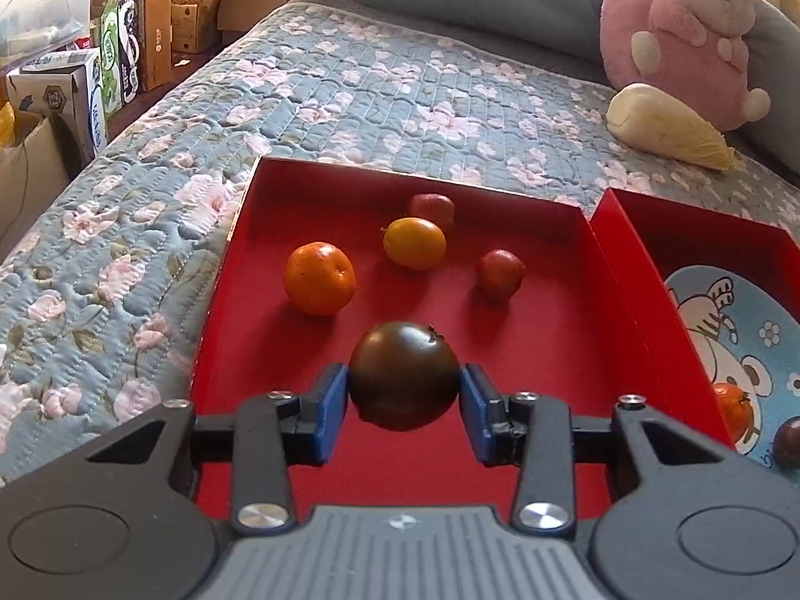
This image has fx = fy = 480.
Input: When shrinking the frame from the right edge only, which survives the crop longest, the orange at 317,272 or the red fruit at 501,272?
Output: the orange
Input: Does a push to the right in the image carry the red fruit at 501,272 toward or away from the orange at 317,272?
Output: away from
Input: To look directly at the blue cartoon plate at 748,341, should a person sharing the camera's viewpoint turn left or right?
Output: right
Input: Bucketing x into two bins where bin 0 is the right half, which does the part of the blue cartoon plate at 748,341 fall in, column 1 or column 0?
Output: column 0
